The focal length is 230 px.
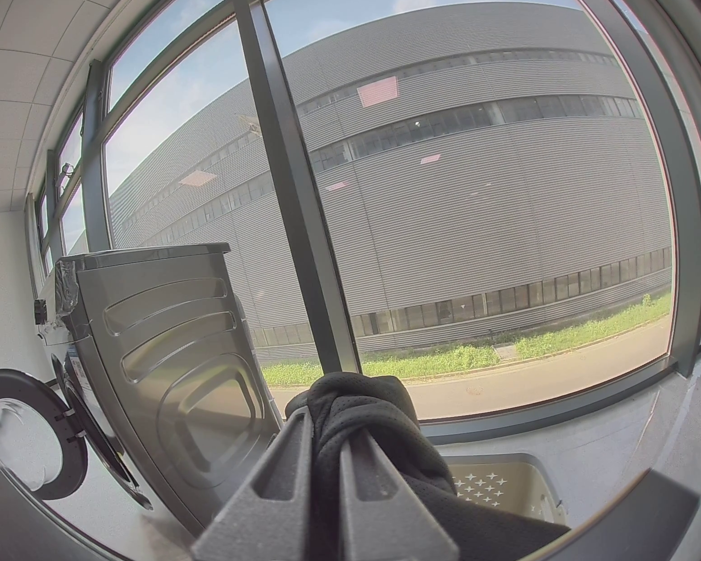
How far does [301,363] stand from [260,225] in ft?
1.75

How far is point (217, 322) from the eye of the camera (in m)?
0.47

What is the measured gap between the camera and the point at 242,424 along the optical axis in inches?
18.16

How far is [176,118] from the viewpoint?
0.80 metres

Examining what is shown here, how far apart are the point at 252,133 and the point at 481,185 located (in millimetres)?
788

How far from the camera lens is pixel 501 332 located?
667 mm

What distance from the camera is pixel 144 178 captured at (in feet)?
3.00

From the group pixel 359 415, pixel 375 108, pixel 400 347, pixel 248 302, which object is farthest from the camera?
pixel 248 302

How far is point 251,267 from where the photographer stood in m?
0.82

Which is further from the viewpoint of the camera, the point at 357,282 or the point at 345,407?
the point at 357,282

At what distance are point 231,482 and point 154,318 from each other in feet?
1.30

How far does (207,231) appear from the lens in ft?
2.80

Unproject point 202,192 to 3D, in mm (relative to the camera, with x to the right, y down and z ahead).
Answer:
(-609, -376, 829)

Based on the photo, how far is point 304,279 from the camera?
25.37 inches

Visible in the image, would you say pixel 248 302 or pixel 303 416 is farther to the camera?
pixel 248 302

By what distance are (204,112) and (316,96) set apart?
54.9 cm

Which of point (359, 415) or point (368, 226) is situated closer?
point (359, 415)

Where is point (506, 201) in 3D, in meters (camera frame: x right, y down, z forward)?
(0.448, -0.223, 0.595)

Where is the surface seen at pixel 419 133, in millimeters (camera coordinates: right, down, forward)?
(207, -416, 603)

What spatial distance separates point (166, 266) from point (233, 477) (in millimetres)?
484

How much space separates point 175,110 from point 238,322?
1.13m

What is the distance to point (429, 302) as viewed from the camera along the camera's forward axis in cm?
69.9

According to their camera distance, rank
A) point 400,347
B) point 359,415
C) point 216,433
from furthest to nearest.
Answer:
1. point 400,347
2. point 216,433
3. point 359,415
